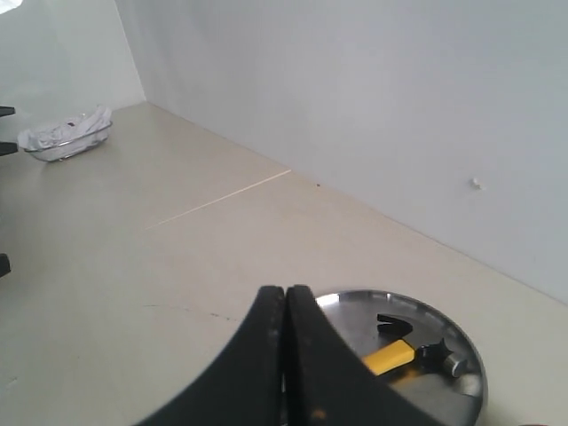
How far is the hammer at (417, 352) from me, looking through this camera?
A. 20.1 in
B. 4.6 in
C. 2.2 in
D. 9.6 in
A
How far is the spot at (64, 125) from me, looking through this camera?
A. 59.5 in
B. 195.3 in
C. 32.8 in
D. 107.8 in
A
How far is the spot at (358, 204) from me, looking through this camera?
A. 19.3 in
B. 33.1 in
B
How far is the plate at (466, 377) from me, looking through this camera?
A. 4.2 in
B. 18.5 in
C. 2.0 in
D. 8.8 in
B
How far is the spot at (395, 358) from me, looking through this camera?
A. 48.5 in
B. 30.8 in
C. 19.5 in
C
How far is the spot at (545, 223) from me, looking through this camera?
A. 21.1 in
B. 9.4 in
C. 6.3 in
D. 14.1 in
A
